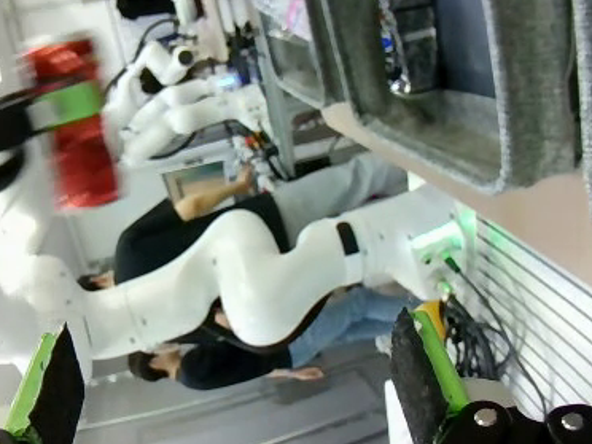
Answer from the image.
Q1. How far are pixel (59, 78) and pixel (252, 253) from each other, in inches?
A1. Roughly 21.3 inches in a straight line.

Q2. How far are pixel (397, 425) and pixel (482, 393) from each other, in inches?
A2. Roughly 43.1 inches in a straight line.

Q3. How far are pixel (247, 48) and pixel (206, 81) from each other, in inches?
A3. Roughly 10.5 inches in a straight line.

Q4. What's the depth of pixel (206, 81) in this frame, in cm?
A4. Close to 256.9 centimeters.

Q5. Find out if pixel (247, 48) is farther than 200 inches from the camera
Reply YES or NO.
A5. NO.

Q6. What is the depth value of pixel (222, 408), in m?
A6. It's roughly 4.495 meters from the lens.

